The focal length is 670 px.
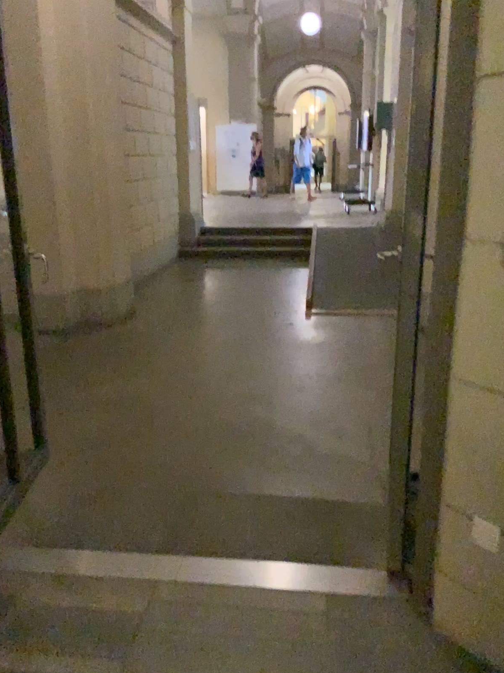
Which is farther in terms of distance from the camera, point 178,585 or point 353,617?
point 178,585

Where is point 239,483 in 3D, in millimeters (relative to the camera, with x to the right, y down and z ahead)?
(-59, 682, 3104)

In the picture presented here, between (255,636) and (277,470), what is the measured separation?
3.91ft

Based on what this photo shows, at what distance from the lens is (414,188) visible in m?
2.25

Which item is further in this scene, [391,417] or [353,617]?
[391,417]

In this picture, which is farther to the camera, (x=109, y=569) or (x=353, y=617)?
(x=109, y=569)

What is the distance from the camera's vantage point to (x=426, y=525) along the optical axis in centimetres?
219

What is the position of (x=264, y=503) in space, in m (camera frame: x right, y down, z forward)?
(0.05, 0.72, 2.91)

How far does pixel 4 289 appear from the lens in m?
2.96

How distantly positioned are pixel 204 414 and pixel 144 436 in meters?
0.45

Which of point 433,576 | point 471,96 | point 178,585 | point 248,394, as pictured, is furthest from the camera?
point 248,394

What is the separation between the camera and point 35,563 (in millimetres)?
2490

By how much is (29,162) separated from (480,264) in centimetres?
386

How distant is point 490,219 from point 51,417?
284 cm

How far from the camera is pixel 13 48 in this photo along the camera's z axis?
4369 mm

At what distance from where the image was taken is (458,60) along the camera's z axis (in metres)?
1.86

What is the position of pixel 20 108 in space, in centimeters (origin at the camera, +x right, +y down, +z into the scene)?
(-158, -155, 459)

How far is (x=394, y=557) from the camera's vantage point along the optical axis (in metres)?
2.41

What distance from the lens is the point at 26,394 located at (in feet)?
10.1

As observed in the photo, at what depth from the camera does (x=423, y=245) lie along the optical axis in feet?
6.93

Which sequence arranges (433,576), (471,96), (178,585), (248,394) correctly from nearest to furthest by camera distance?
(471,96)
(433,576)
(178,585)
(248,394)

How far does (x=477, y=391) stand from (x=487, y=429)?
109 millimetres

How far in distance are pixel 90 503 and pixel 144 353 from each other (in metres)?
2.14
